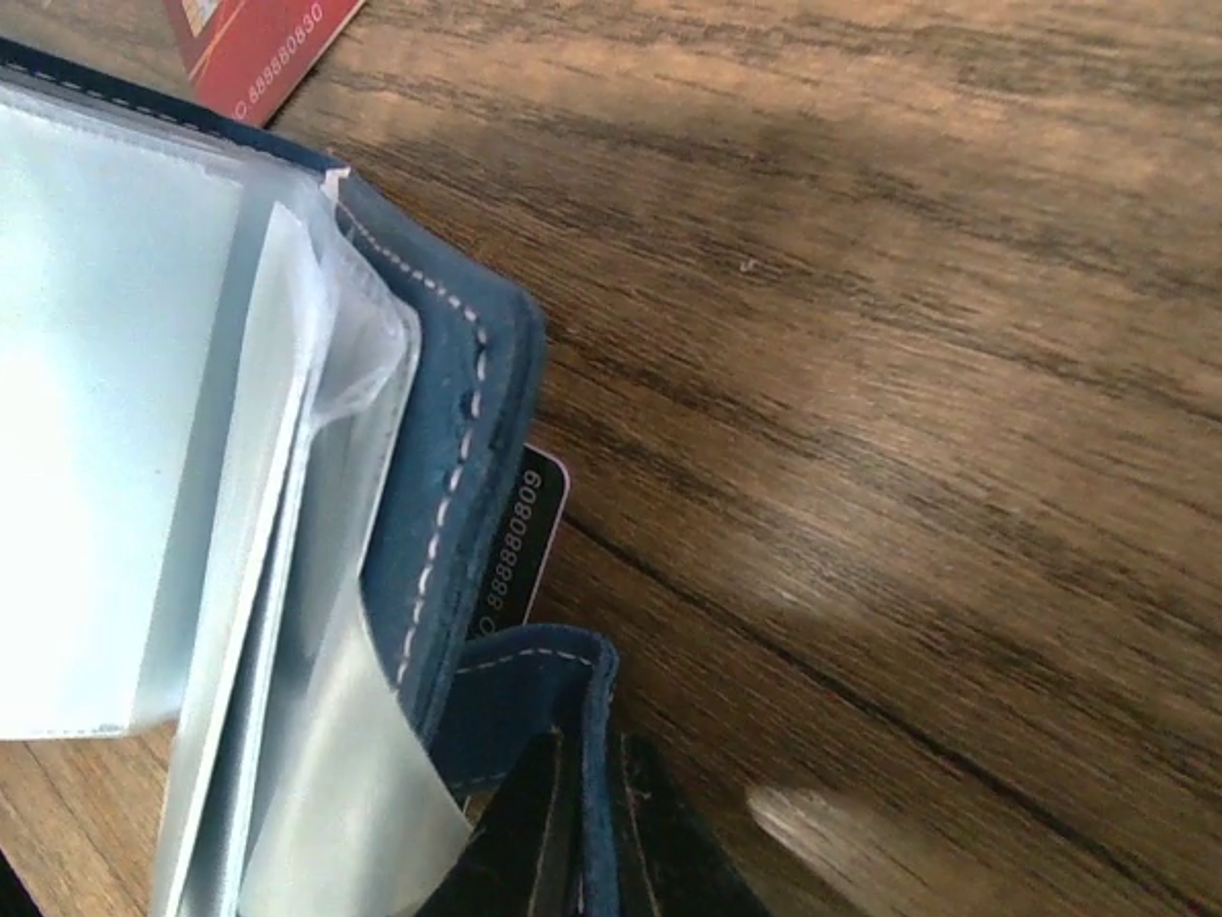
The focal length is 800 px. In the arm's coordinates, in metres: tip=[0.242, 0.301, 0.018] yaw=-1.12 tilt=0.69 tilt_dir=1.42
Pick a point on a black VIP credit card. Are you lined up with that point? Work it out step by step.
Black VIP credit card: at (532, 513)
Going straight down, the gripper lands at: (613, 766)
Gap right in the picture: about -0.011 m
Gap up in the picture: about 0.031 m
Picture right, in the arm's axes = (cos(yaw), sin(yaw)) = (cos(-1.12), sin(-1.12)) = (0.436, -0.900)
Picture up, in the arm's axes = (-sin(yaw), cos(yaw)) = (0.900, 0.436)
Move = gap right * picture right + gap up * picture up = -0.011 * (0.436, -0.900) + 0.031 * (0.900, 0.436) = (0.023, 0.023) m
New position = tip + move = (0.242, 0.301) + (0.023, 0.023) = (0.265, 0.324) m
Distance to move = sqrt(0.023^2 + 0.023^2) = 0.033 m
Lined up (within 0.02 m)? 0.033 >= 0.02, so no
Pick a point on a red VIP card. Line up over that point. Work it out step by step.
Red VIP card: at (249, 50)
Going straight down, the gripper lands at: (613, 766)
Gap right in the picture: about -0.064 m
Gap up in the picture: about 0.102 m
Picture right, in the arm's axes = (cos(yaw), sin(yaw)) = (cos(-1.12), sin(-1.12)) = (0.436, -0.900)
Picture up, in the arm's axes = (-sin(yaw), cos(yaw)) = (0.900, 0.436)
Move = gap right * picture right + gap up * picture up = -0.064 * (0.436, -0.900) + 0.102 * (0.900, 0.436) = (0.064, 0.102) m
New position = tip + move = (0.242, 0.301) + (0.064, 0.102) = (0.306, 0.403) m
Distance to move = sqrt(0.064^2 + 0.102^2) = 0.120 m
Lined up already (within 0.02 m)? 0.120 >= 0.02, so no
